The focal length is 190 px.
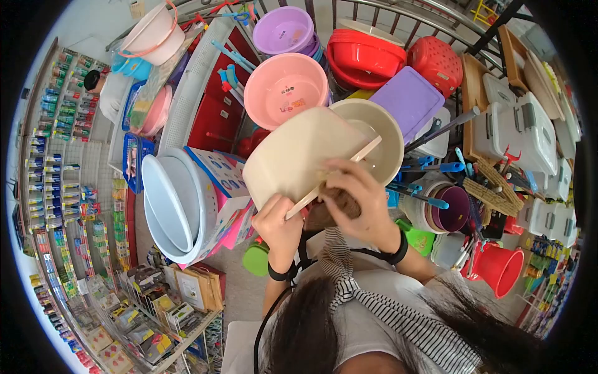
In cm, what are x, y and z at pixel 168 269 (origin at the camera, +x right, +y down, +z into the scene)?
(-110.9, 72.9, 124.2)

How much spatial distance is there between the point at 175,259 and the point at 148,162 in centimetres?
34.1

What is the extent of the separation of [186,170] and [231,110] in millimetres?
858

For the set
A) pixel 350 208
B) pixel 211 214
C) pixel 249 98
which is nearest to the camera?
pixel 350 208

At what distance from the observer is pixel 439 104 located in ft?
2.116

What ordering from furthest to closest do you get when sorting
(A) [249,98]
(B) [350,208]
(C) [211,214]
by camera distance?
(A) [249,98]
(C) [211,214]
(B) [350,208]

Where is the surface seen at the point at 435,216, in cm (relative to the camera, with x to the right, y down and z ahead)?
(62.7, 14.6, 69.4)

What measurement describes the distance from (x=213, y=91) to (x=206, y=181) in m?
0.689

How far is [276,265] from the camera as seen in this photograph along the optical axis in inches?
11.71

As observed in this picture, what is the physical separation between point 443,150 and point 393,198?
0.537m

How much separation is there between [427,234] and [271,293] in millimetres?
1178

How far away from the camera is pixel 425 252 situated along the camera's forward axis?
3.392 feet

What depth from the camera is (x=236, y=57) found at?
0.672 m

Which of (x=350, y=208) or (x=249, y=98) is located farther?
(x=249, y=98)

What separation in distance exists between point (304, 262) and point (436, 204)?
398mm

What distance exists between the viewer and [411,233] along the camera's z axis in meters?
1.059

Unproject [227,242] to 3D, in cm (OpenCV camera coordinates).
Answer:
(-36.9, 30.7, 93.0)

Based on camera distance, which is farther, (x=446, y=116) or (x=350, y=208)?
(x=446, y=116)

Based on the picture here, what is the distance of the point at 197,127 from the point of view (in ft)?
3.064

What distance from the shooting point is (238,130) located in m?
1.405

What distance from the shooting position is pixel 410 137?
0.679 m

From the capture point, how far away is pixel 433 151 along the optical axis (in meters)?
0.861
